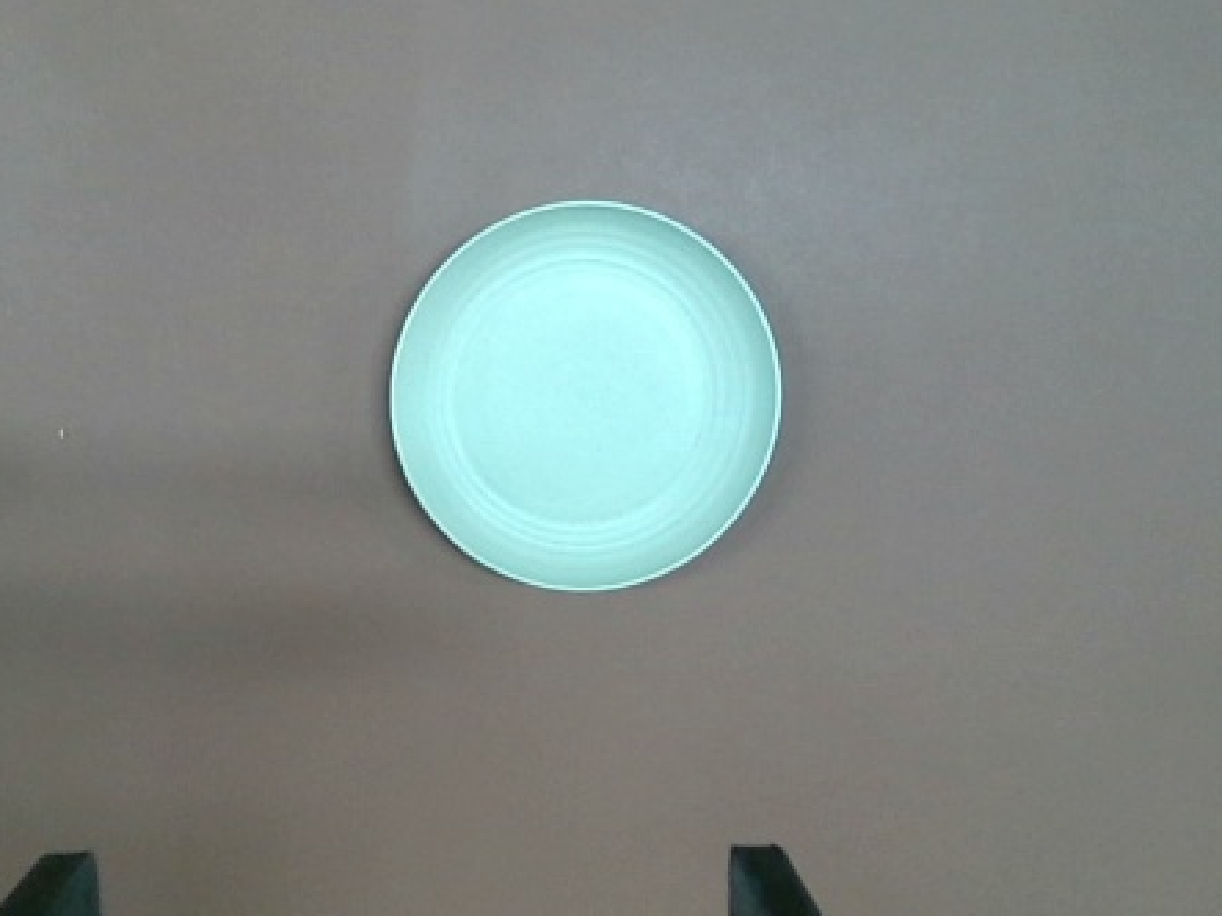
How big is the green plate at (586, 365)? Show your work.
Actual size: about 22.3 cm
Edges: (586, 202), (586, 589)
Size in the image = 589 - 202 = 387 px
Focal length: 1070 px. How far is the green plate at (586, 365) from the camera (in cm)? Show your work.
Depth = focal length * actual size / size in the image = 1070 * 22.3 / 387 = 61.7 cm
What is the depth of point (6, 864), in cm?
68.9
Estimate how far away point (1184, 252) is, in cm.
60.9
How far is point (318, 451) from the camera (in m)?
0.64
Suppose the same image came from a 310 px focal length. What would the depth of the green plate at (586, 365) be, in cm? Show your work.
Depth = focal length * actual size / size in the image = 310 * 22.3 / 387 = 17.9 cm
